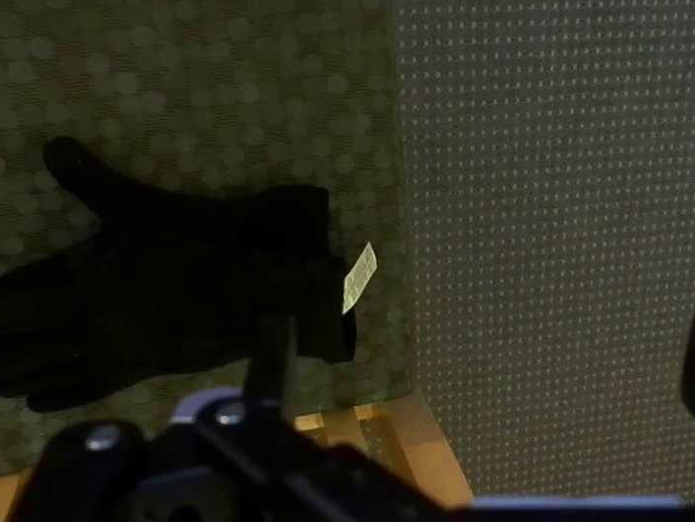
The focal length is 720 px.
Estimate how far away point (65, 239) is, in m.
0.480
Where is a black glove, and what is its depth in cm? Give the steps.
Pixel: (156, 313)
Opposite edges: (129, 240), (153, 376)
Size in pixels = √((153 - 129)² + (376 - 240)²) = 138 px
True size ≈ 8.9 cm
Depth = focal length × true size / size in pixels = 720 × 8.9 / 138 = 46.4 cm
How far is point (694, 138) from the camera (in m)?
1.322
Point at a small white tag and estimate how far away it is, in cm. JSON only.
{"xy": [366, 264], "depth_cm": 50.8}
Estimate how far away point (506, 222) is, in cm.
129.8
